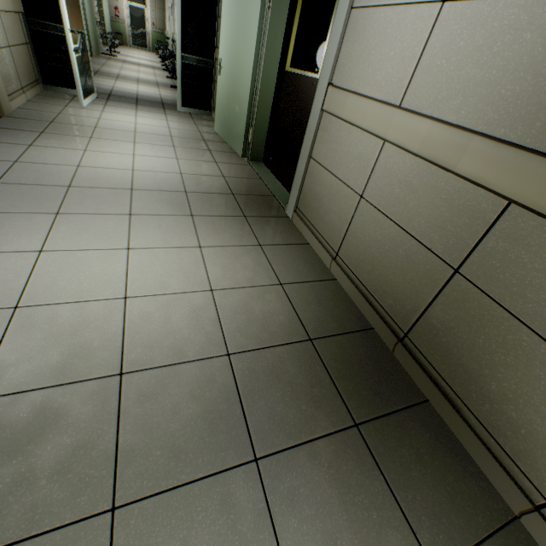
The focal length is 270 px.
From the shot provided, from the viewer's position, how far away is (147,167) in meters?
3.12

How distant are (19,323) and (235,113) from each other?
3.78 metres

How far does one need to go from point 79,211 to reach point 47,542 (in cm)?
208

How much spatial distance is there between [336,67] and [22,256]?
2.50 meters

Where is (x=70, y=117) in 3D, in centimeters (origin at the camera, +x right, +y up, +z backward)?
(-294, 226, -396)

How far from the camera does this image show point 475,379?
126 centimetres

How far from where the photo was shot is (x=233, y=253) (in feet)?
7.08

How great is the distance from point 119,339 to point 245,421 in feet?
2.48

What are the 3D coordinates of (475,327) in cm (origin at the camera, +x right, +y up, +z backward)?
(93, -25, -125)

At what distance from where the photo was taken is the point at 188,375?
1.31m

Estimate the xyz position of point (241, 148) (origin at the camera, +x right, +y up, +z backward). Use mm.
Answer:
(-465, 1805, -3971)

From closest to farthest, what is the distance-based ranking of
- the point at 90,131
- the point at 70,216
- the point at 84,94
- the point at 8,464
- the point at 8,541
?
the point at 8,541 < the point at 8,464 < the point at 70,216 < the point at 90,131 < the point at 84,94

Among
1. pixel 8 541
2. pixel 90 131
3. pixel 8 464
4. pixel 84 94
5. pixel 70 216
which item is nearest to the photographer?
pixel 8 541

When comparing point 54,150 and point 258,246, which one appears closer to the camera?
point 258,246

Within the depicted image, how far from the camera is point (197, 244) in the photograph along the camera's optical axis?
2158 mm

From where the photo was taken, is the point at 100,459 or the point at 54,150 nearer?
the point at 100,459

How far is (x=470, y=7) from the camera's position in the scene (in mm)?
1184

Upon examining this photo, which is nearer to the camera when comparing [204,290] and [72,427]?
[72,427]

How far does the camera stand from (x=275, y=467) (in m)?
1.09

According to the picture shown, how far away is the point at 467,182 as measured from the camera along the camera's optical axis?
1.24 meters

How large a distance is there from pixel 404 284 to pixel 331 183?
103cm

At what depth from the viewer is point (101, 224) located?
6.91ft

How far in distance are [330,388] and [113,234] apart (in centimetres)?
185
